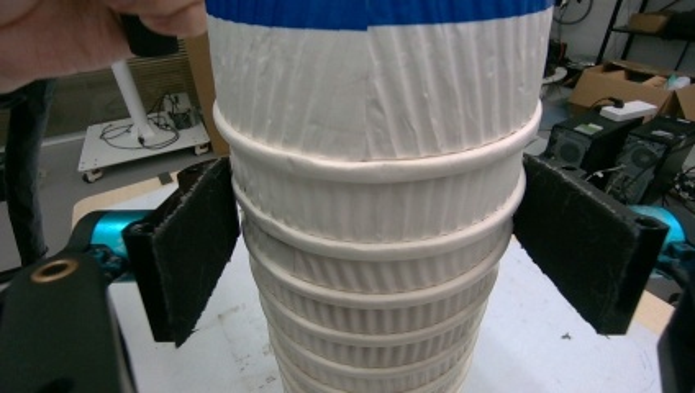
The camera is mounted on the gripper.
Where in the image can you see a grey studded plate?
Not found

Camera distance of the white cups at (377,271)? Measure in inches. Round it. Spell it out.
Three inches

